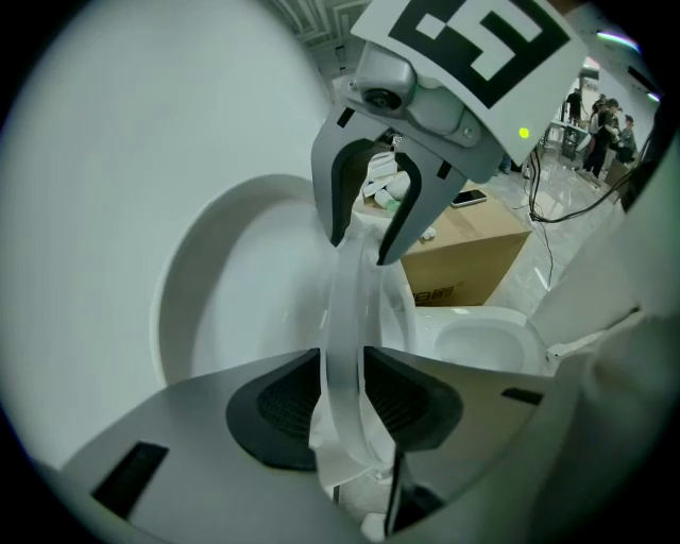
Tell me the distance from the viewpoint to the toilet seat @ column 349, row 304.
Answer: 4.2in, roughly.
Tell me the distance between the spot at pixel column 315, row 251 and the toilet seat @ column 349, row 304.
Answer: ~4.7in
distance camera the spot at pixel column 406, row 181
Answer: Maybe 22.5in.
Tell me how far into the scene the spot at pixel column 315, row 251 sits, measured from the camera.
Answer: Roughly 8.2in from the viewpoint.
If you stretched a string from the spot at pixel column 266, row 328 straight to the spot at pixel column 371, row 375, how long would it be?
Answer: 3.8in
